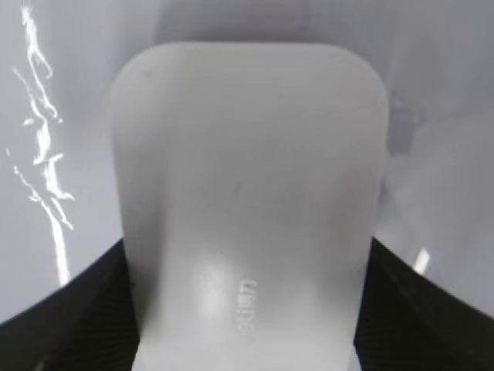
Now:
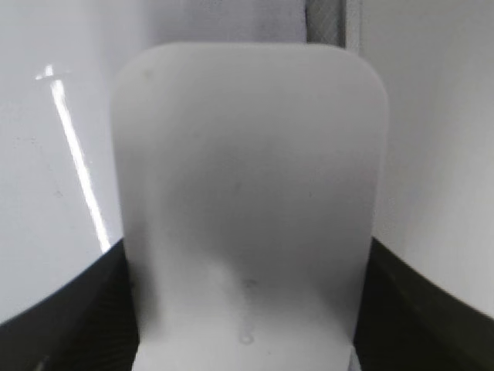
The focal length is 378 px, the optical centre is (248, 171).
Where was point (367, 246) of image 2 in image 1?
on the gripper
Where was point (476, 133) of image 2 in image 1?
out of view
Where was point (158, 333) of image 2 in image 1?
moved
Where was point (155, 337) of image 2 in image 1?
moved
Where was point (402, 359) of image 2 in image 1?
on the gripper
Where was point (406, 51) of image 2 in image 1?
out of view
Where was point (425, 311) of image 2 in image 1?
on the gripper
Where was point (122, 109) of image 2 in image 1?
moved
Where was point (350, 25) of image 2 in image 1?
out of view
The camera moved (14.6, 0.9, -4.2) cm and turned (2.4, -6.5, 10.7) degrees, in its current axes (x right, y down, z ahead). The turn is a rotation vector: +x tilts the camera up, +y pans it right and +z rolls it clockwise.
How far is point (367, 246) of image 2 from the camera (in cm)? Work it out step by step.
In image 1: it moves with the camera, so can't triangulate
Depth ≈ 10.0 cm
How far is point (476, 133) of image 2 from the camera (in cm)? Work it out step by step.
In image 1: out of view, so can't triangulate
Depth ≈ 15.5 cm
